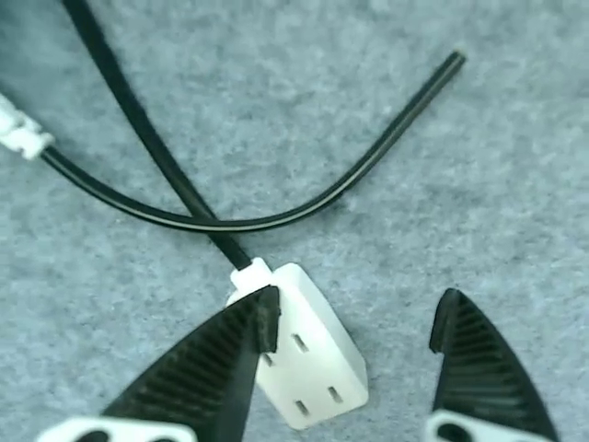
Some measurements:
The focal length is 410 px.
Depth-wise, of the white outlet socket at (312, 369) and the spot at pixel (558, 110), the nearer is the spot at pixel (558, 110).
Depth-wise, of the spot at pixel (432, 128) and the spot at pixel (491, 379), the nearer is the spot at pixel (491, 379).
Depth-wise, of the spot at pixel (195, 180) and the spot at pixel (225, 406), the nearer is the spot at pixel (225, 406).
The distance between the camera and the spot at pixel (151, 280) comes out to 138 mm.
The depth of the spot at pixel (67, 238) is 131 mm.
